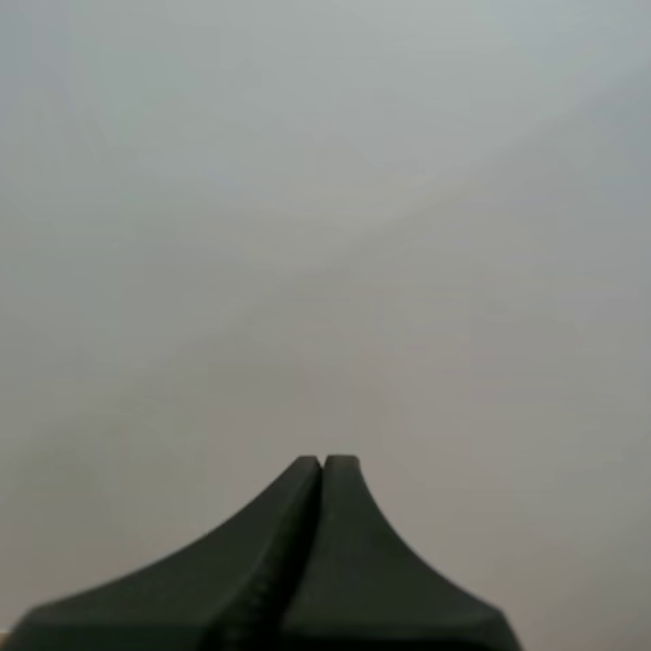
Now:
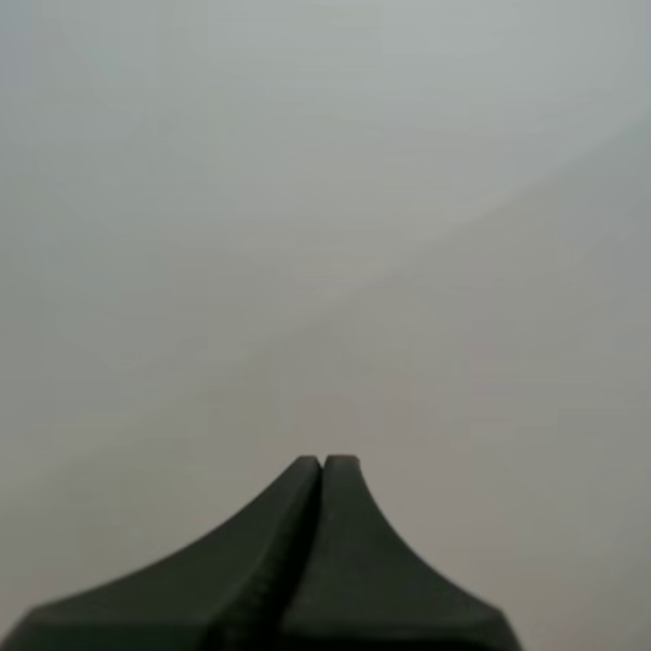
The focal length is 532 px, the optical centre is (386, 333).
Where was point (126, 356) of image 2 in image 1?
[115, 312]
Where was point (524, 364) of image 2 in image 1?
[537, 321]
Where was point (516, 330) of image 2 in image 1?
[529, 285]
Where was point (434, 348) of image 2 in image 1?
[441, 303]
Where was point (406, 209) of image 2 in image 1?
[413, 153]
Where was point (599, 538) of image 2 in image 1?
[611, 502]
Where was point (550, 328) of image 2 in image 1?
[565, 283]
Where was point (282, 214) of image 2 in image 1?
[278, 158]
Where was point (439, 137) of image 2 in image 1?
[449, 72]
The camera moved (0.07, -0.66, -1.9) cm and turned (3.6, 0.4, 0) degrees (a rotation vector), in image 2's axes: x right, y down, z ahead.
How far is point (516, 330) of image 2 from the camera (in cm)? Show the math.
In image 1: (529, 285)
Lens distortion: small
Corrected for the turn = (529, 285) rotated by (-3.6, -0.4, 0) degrees = (525, 319)
Parallax in y = 319 - 330 = -11 px
Pixels from centre = 319 - 333 = -14 px
Depth = (focal length × move down - pixels from centre × move ahead) / parallax = (532 × (-0.66) - (-14) × (-1.9)) / (-11) = (-351.12 - 26.6) / (-11) = -377.72 / (-11) = 34.3 cm
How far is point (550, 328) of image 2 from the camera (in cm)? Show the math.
In image 1: (565, 283)
Lens distortion: small
Corrected for the turn = (565, 283) rotated by (-3.6, -0.4, 0) degrees = (560, 317)
Parallax in y = 317 - 328 = -11 px
Pixels from centre = 317 - 333 = -16 px
Depth = (focal length × move down - pixels from centre × move ahead) / parallax = (532 × (-0.66) - (-16) × (-1.9)) / (-11) = (-351.12 - 30.4) / (-11) = -381.52 / (-11) = 34.7 cm
